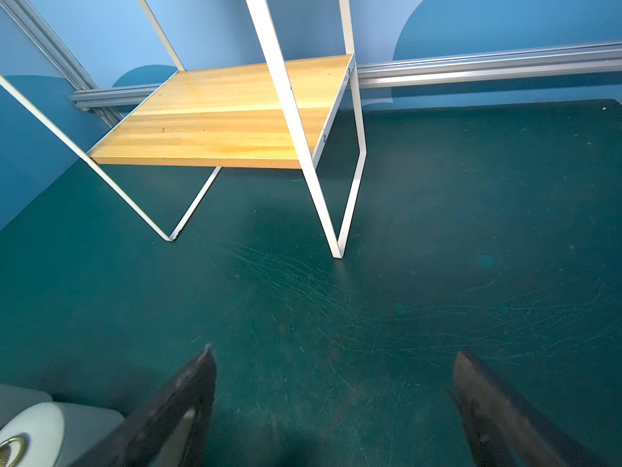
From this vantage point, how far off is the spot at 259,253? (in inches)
Around 15.8 inches
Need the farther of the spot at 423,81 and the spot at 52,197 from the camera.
The spot at 52,197
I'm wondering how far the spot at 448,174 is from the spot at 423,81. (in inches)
Around 6.8 inches
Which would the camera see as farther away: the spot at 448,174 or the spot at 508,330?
The spot at 448,174
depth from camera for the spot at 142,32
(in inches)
Around 22.4 inches
